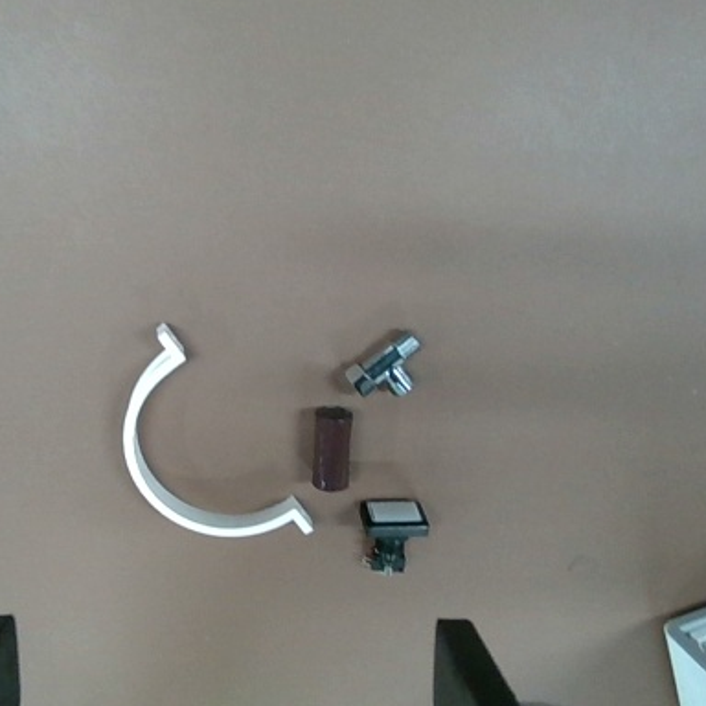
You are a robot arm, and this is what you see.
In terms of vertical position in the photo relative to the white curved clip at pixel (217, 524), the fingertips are further down.
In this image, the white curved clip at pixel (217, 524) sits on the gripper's left.
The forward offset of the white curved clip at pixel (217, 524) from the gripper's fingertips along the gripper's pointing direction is 0.398 metres.
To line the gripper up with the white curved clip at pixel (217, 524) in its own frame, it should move 0.032 metres to the left and 0.080 metres down.
